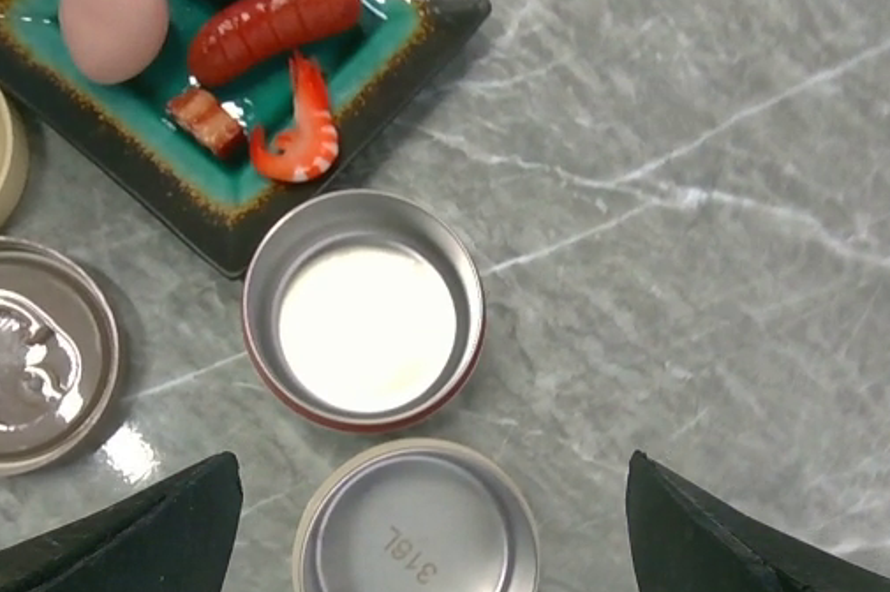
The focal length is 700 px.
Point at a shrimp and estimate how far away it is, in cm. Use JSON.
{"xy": [305, 150], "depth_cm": 34.7}
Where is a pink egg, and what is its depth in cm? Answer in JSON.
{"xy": [113, 9], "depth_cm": 32.3}
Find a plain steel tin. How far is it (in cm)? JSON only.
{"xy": [415, 557], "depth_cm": 36.1}
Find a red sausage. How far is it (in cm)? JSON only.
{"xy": [282, 18], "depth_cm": 34.4}
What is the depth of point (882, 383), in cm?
41.1
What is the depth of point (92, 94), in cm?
34.8
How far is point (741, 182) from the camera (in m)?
0.409
